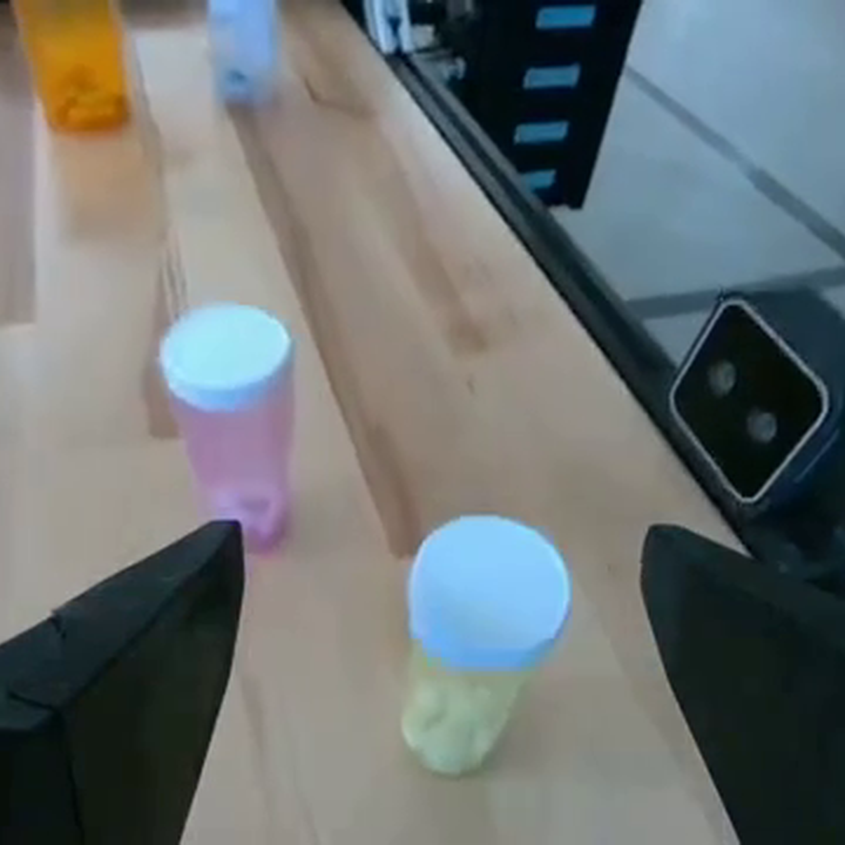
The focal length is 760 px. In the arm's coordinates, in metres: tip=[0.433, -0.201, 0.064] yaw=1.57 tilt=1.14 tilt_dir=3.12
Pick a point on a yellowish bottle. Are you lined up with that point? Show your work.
Yellowish bottle: pixel (480, 646)
Going straight down, the gripper lands at: (447, 624)
Offset right in the image ≈ 0.005 m
Offset up in the image ≈ -0.005 m
Image right, in the arm's axes = (cos(yaw), sin(yaw)) = (cos(1.57), sin(1.57)) = (0.001, 1.000)
Image up, in the arm's axes = (-sin(yaw), cos(yaw)) = (-1.000, 0.001)
Move = offset right × image right + offset up × image up = 0.005 × (0.001, 1.000) + (-0.005) × (-1.000, 0.001) = (0.005, 0.005) m
Target = tip + move = (0.433, -0.201) + (0.005, 0.005) = (0.438, -0.196) m
Length of the move = √(0.005² + 0.005²) = 0.007 m
Lined up (within 0.02 m)? 0.007 < 0.02, so yes
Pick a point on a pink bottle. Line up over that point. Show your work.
Pink bottle: pixel (226, 423)
Going straight down, the gripper lands at: (447, 624)
Offset right in the image ≈ -0.043 m
Offset up in the image ≈ 0.049 m
Image right, in the arm's axes = (cos(yaw), sin(yaw)) = (cos(1.57), sin(1.57)) = (0.001, 1.000)
Image up, in the arm's axes = (-sin(yaw), cos(yaw)) = (-1.000, 0.001)
Move = offset right × image right + offset up × image up = -0.043 × (0.001, 1.000) + 0.049 × (-1.000, 0.001) = (-0.049, -0.043) m
Target = tip + move = (0.433, -0.201) + (-0.049, -0.043) = (0.384, -0.244) m
Length of the move = √((-0.049)² + (-0.043)²) = 0.065 m
Lined up to begin with (within 0.02 m)? 0.065 ≥ 0.02, so no
